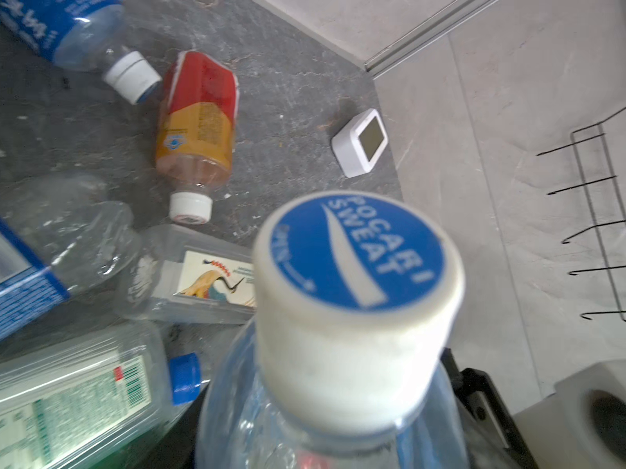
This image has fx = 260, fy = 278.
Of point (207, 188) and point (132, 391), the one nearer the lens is point (132, 391).
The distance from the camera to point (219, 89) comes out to 8.9 inches.
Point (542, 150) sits 19.8 inches from the camera.
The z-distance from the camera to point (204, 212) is 8.7 inches.
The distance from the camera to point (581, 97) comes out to 17.8 inches.
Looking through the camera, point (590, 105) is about 17.6 inches away.
